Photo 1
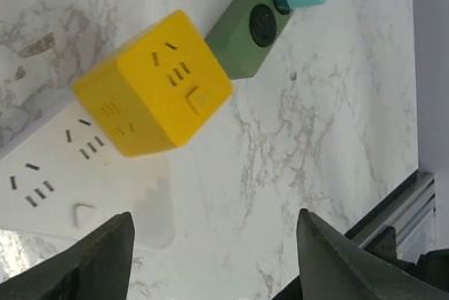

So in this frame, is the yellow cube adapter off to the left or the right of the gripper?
Left
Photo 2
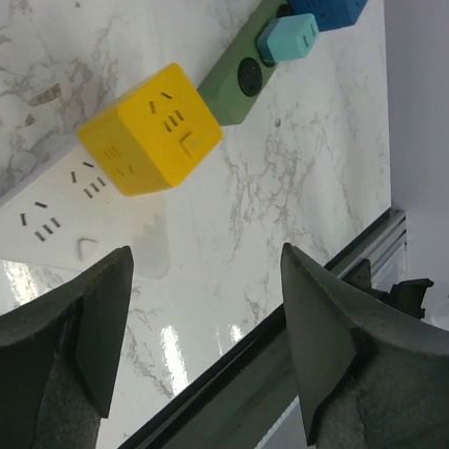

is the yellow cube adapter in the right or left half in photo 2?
Left
